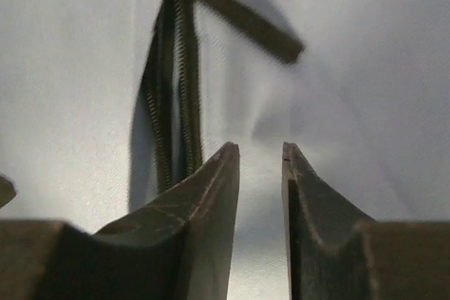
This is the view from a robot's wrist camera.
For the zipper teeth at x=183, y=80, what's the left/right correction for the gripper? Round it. Left: 3 cm
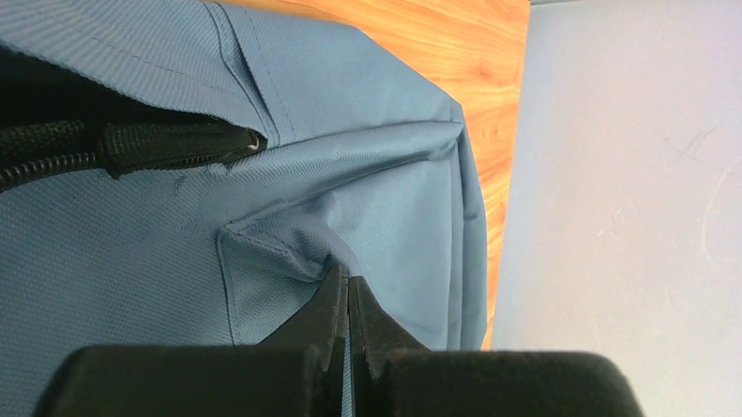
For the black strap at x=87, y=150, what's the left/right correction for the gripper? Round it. Left: 7 cm
